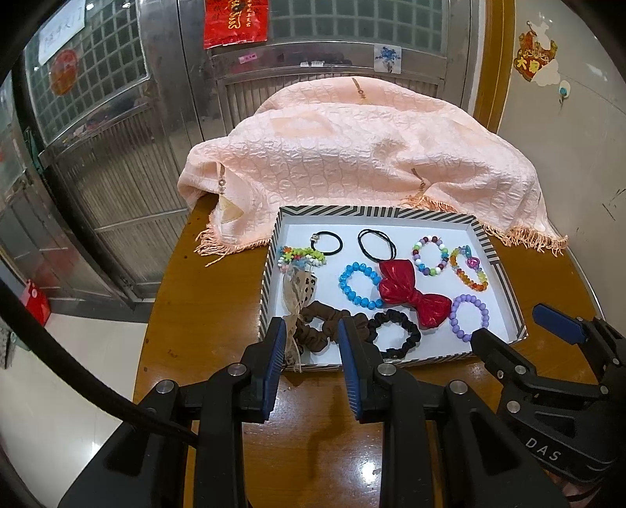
(1) What's farther from the viewpoint: the round wooden table near [196, 313] or the peach fringed cloth near [352, 156]?
Solution: the peach fringed cloth
(2) Find the depth of the brown scrunchie near [313, 344]. No need to be exact.
Solution: 24cm
(3) Identify the one closer to the camera: the striped tray near [376, 211] or the red bow near [415, 297].
Solution: the red bow
(4) At what distance from the camera does point [283, 448] appear? No need to be exact.
Solution: 19cm
(5) Point [308, 122] vs point [186, 368]: is the first one nearer the camera?
Solution: no
(6) Give the depth of point [283, 68] relative to the camera. No need to be exact.
Solution: 46cm
(7) Camera distance of point [256, 254]? No need to be exact.
Solution: 35cm
